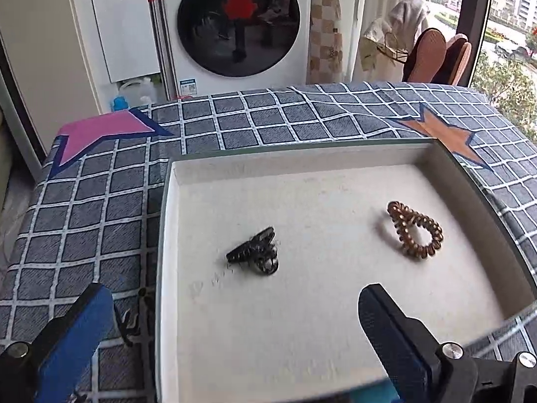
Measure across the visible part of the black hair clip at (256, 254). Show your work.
Actual size ≈ 3.0 cm
Edges: (247, 240), (269, 274)
Size in the image = √((269 - 247)² + (274 - 240)²) = 40 px
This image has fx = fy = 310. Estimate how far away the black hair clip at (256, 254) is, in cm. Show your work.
Distance from the camera = focal length × actual size / size in the image = 310 × 3.0 / 40 = 23.2 cm
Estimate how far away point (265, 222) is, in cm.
25.6
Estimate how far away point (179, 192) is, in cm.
28.7
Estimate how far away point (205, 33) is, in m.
1.056
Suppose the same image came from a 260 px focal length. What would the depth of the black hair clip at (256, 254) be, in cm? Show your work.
Distance from the camera = focal length × actual size / size in the image = 260 × 3.0 / 40 = 19.5 cm
